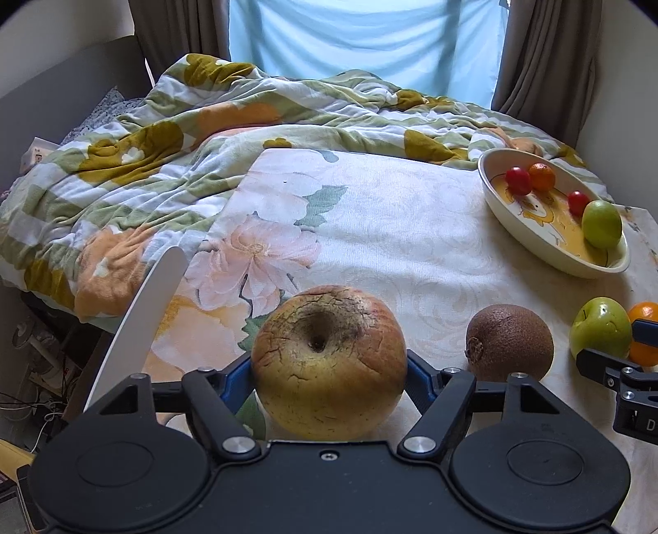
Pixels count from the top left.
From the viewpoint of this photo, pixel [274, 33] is 41.2 in away.
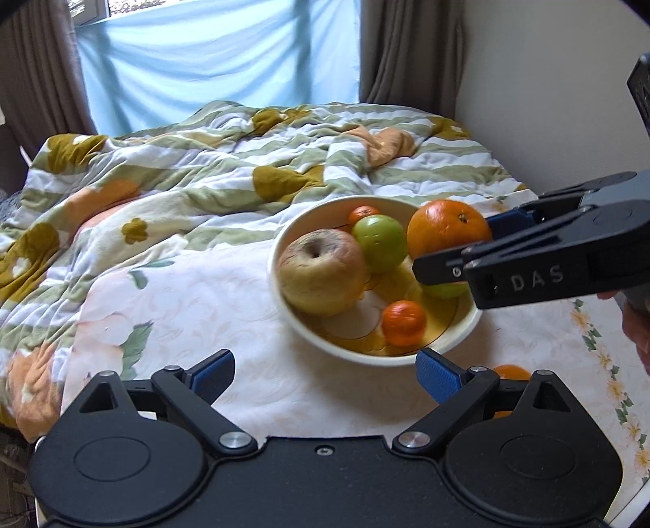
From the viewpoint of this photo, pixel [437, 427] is 2.5 in away.
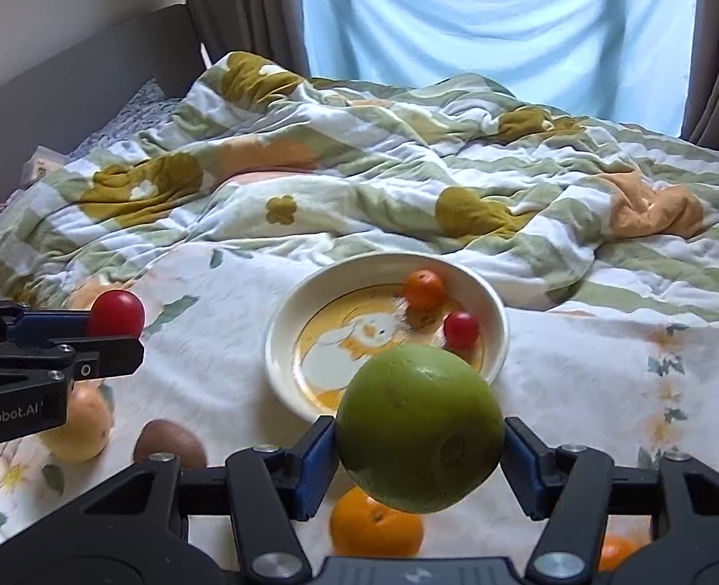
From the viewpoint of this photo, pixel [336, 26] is 60.0 in away.
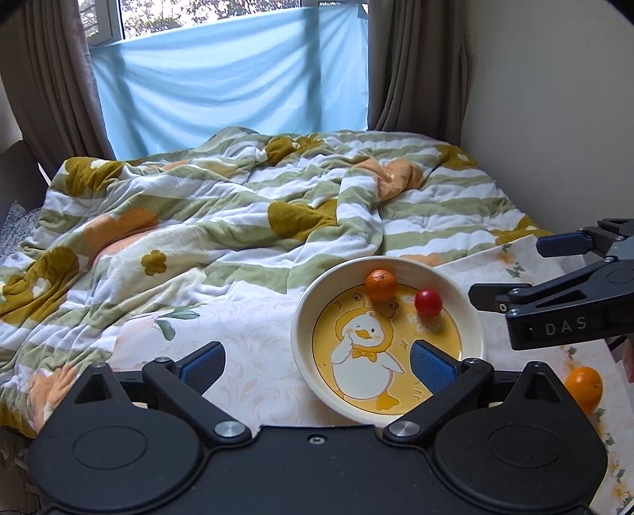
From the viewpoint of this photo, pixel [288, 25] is 36.6 in away.
